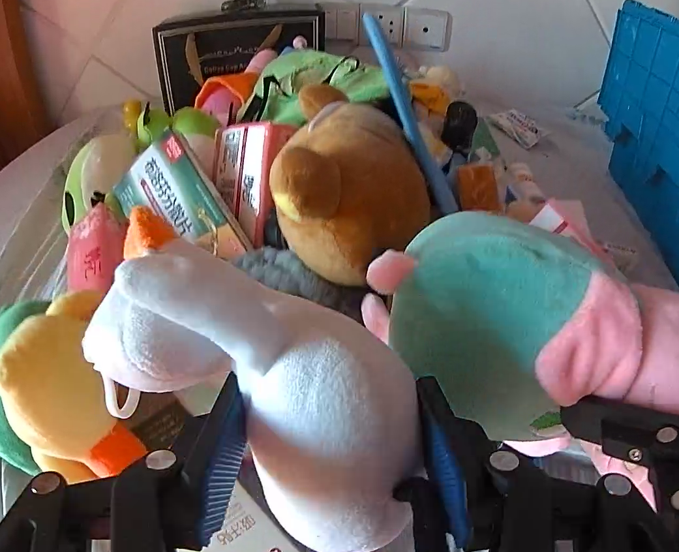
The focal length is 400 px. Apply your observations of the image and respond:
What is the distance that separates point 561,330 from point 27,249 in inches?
20.93

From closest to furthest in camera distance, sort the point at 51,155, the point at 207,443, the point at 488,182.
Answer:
1. the point at 207,443
2. the point at 488,182
3. the point at 51,155

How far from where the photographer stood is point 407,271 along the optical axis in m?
0.152

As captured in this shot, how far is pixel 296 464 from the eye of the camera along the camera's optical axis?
3.59 inches

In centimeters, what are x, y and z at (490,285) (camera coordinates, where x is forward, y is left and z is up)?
(13.6, -5.4, -0.3)

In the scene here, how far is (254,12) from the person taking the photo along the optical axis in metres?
0.519

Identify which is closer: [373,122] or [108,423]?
[108,423]

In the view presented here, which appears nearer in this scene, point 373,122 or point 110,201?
point 373,122

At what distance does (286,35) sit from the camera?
0.544 meters

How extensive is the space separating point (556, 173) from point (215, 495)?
626 mm

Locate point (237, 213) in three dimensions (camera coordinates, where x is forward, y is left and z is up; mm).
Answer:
(323, 84, 52)

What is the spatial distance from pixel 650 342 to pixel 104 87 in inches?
37.15

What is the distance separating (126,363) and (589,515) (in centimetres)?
11.9

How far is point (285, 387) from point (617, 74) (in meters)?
0.656

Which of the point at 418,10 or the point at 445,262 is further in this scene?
the point at 418,10

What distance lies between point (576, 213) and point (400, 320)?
333mm

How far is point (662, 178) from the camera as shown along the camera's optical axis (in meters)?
0.374

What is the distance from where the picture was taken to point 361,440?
9.1 centimetres

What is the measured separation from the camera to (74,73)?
2.123ft

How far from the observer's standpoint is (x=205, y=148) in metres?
0.363

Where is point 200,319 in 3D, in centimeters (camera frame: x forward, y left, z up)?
(9.6, 3.5, -1.1)

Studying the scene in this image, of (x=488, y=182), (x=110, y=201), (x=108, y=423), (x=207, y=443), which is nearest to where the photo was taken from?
(x=207, y=443)

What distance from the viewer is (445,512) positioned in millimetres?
76
